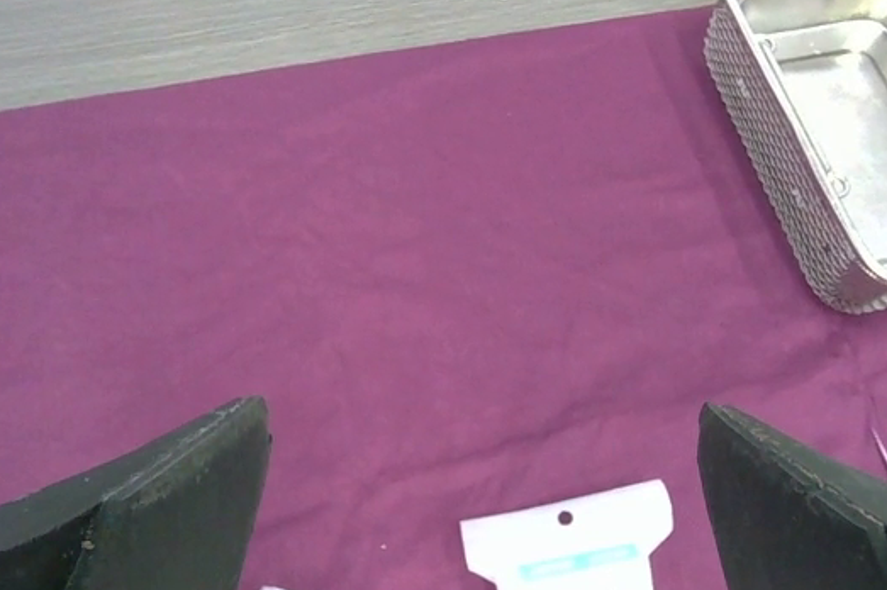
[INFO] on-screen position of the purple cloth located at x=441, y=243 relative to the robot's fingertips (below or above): above
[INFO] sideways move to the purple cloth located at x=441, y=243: left: 3 cm
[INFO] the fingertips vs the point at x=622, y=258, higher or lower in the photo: lower
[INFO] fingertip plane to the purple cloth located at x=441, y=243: 26 cm
